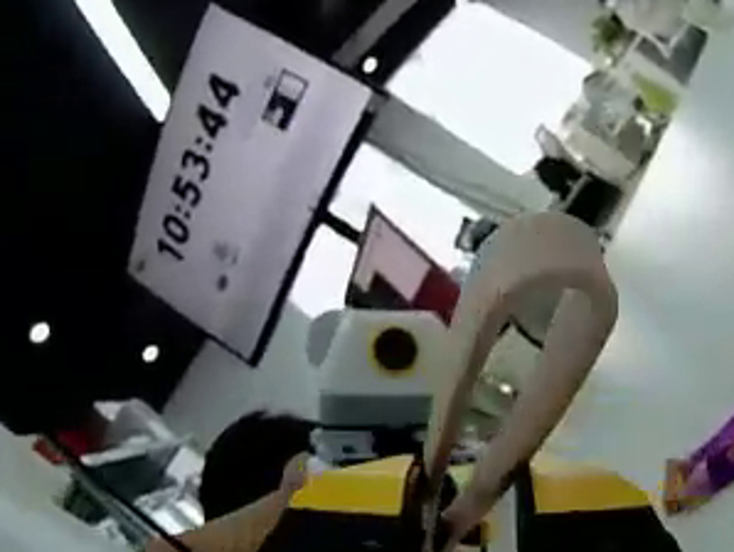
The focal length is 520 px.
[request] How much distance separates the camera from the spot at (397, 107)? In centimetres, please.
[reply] I'd say 524.0 centimetres.
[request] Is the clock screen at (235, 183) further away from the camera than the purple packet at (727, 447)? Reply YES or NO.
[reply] YES
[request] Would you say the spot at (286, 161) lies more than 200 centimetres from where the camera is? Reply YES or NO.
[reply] NO
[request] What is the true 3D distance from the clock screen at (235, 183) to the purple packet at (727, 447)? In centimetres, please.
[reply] The distance is about 83.1 centimetres.
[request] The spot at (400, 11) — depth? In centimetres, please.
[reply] 448.8 centimetres from the camera.
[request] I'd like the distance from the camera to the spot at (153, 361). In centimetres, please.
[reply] Looks like 462.3 centimetres.
